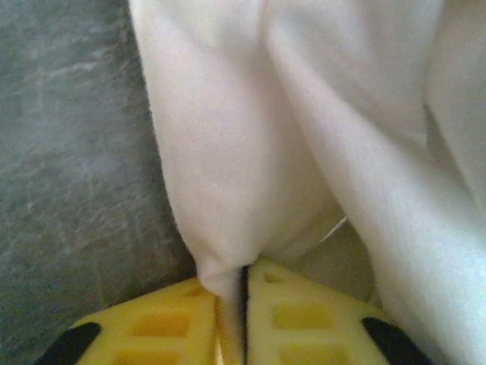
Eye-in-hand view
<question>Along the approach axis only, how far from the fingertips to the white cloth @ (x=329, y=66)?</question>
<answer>8 millimetres.</answer>
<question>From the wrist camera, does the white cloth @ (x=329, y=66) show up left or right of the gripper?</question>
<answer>Right.</answer>
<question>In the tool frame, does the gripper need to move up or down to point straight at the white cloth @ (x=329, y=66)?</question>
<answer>Up.</answer>
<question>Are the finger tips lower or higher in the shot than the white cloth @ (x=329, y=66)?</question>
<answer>Lower.</answer>
